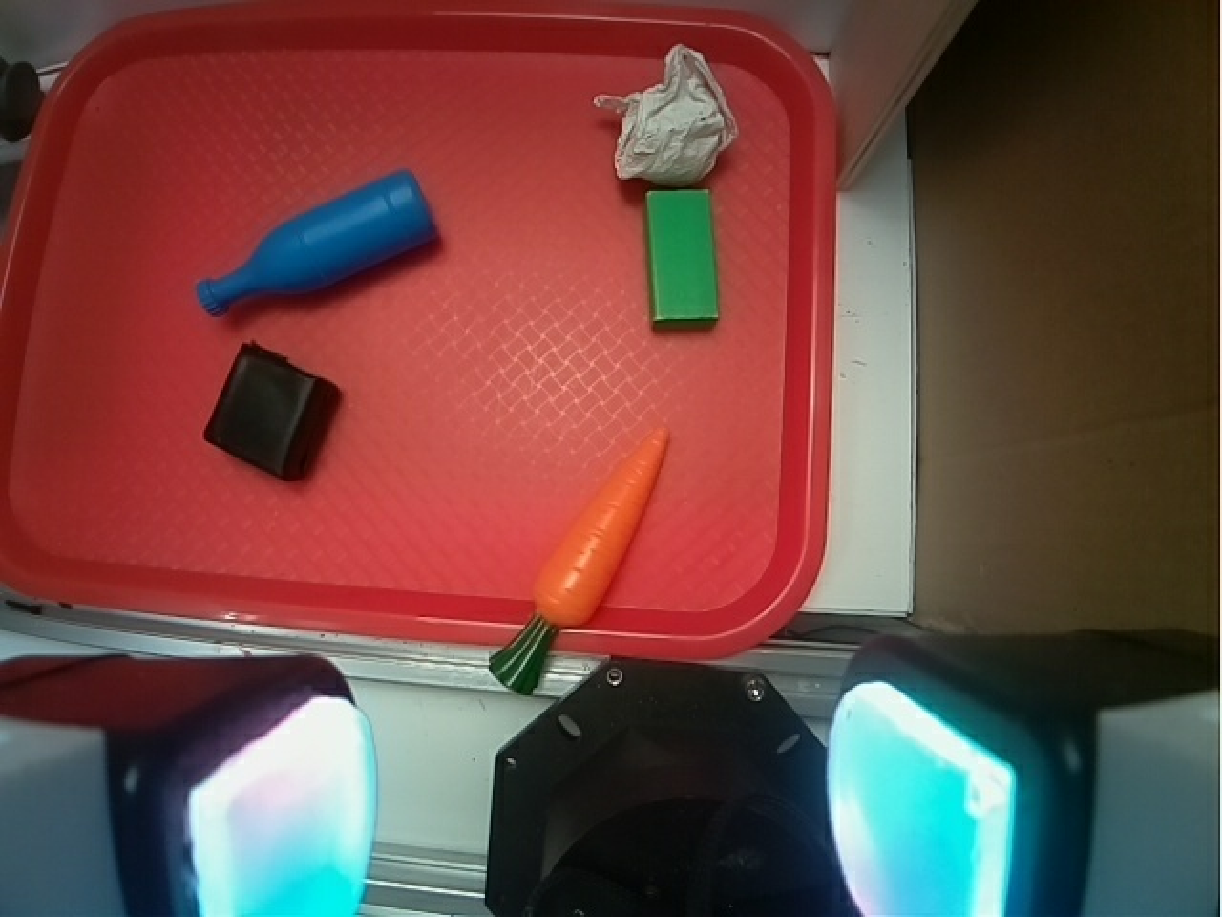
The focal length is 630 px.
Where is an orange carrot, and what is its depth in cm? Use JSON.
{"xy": [590, 547], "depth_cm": 27.3}
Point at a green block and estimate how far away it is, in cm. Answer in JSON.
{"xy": [684, 255], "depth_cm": 28.8}
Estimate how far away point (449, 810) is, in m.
0.284
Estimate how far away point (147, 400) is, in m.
0.304
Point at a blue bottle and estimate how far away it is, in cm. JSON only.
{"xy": [319, 239], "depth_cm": 27.9}
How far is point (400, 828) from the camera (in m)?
0.284
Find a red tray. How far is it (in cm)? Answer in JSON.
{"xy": [476, 554], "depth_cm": 29.3}
